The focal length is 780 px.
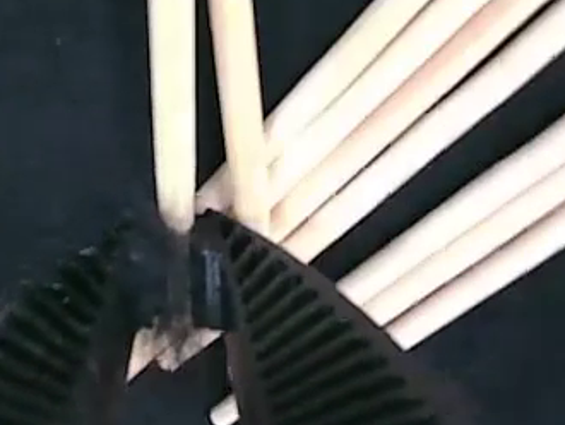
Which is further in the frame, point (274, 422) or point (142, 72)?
point (142, 72)

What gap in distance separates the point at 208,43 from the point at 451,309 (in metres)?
0.065

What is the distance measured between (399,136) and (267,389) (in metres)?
0.048

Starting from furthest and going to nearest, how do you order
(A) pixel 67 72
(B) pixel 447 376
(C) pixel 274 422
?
(B) pixel 447 376
(A) pixel 67 72
(C) pixel 274 422

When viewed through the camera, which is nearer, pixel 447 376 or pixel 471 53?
pixel 471 53

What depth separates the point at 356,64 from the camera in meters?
0.115

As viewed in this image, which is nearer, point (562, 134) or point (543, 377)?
point (562, 134)

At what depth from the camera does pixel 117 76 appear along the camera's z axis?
11.6 centimetres

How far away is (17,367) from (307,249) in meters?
0.056

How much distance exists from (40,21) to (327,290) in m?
0.057

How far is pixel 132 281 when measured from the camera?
0.376 feet

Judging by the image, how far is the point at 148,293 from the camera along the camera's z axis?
0.119 m

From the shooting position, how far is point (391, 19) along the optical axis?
111 millimetres

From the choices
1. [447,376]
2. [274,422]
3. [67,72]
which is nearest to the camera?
[274,422]

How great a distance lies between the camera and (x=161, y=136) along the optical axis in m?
0.117

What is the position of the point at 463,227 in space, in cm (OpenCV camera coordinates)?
(3.0, 0.2, 13.2)

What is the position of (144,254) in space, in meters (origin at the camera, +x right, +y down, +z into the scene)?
(-0.021, 0.006, 0.117)

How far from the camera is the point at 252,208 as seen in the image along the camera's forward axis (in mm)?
128

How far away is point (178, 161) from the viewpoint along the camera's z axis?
11.9 centimetres

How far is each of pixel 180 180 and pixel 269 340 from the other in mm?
31

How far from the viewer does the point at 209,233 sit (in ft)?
0.402

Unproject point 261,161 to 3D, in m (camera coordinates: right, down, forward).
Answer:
(-0.003, -0.008, 0.123)

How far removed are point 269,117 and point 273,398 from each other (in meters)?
0.045
